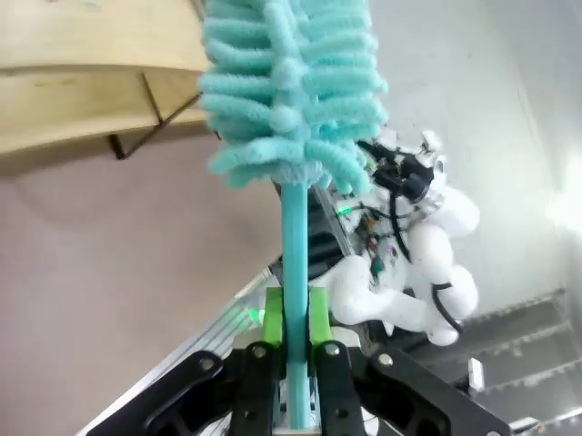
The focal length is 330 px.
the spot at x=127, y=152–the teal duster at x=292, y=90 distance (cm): 67
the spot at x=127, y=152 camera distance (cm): 66
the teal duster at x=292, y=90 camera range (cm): 11
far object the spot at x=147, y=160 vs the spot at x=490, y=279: spot at x=490, y=279
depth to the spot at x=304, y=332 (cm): 14
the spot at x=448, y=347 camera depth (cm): 338
